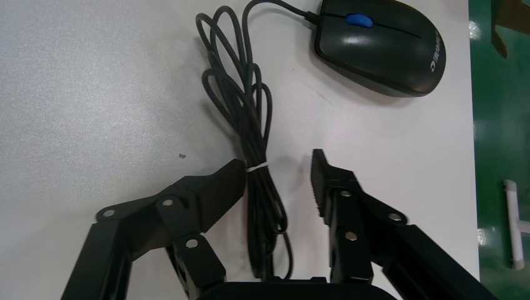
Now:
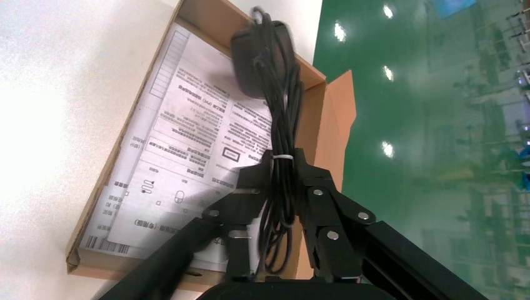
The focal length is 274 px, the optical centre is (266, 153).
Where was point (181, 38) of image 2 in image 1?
out of view
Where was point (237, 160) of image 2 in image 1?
out of view
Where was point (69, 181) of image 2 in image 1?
out of view
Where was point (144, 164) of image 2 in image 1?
out of view
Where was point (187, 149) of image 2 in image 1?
out of view
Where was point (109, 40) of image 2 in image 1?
out of view
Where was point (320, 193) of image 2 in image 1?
on the gripper
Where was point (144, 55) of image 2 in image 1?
out of view
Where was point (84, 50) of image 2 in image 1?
out of view
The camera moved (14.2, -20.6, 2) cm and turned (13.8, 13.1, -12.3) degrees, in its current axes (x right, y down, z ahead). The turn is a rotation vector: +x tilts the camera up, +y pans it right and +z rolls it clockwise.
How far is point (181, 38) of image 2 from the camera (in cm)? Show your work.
In image 1: out of view, so can't triangulate
Estimated depth ≈ 27.1 cm
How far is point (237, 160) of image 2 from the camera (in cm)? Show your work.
In image 1: out of view, so can't triangulate
Estimated depth ≈ 28.5 cm
